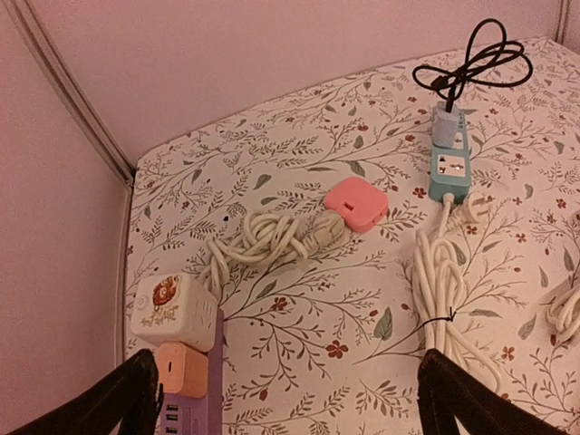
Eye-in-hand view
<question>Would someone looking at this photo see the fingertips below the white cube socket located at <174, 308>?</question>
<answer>yes</answer>
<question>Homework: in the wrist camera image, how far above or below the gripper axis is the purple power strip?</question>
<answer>down by 6.6 inches</answer>
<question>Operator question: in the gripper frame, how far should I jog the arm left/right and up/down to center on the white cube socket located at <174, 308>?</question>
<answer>left by 3.5 inches, then down by 3.0 inches</answer>
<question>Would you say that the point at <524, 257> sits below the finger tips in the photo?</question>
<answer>no</answer>
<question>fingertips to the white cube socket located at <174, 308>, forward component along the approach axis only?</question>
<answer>4.3 inches</answer>
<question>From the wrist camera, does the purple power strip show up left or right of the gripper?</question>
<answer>left</answer>
